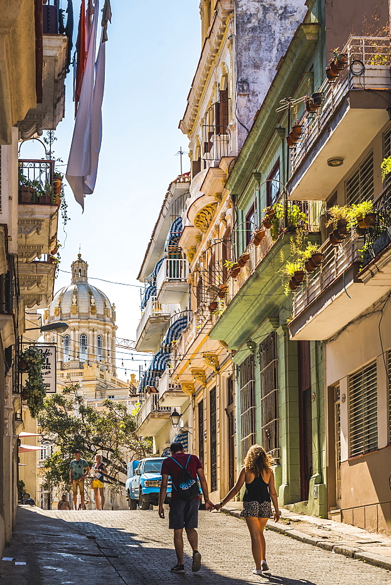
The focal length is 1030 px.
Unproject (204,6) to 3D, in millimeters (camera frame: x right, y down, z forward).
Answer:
(288, -9372, 33698)

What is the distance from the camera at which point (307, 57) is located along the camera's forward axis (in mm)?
19687

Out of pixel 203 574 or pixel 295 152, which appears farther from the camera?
pixel 295 152

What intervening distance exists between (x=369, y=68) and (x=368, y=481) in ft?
20.7

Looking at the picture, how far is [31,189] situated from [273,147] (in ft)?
20.8

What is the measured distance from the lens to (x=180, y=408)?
1600 inches

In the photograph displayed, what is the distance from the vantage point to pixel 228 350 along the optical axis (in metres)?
28.4

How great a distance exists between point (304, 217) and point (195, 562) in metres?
9.66

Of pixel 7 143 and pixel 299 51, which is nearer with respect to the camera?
pixel 7 143

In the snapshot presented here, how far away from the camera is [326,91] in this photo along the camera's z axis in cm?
1719

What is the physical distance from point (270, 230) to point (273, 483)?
29.2 feet

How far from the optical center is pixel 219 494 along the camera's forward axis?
29749 millimetres

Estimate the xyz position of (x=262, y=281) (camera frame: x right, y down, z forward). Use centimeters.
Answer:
(140, -24, 2173)

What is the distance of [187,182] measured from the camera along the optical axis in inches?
1489

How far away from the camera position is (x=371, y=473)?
629 inches

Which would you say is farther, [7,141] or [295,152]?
[295,152]

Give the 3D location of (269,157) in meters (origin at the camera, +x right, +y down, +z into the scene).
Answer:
(1.69, -3.07, 23.42)

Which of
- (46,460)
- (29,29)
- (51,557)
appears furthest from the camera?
(46,460)

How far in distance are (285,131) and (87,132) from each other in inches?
489

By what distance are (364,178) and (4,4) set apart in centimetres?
1147

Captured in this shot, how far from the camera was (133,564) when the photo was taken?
12.8 meters

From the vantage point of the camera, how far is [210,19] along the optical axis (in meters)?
33.0

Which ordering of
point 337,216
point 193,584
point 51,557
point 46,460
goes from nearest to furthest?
point 193,584 → point 51,557 → point 337,216 → point 46,460
